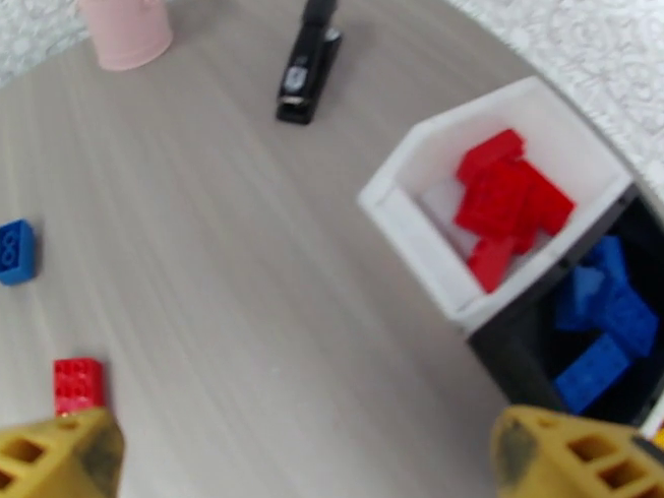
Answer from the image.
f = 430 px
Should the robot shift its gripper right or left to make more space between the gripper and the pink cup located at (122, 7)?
right

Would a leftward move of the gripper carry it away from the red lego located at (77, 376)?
no

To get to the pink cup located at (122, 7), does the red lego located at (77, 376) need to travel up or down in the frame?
up

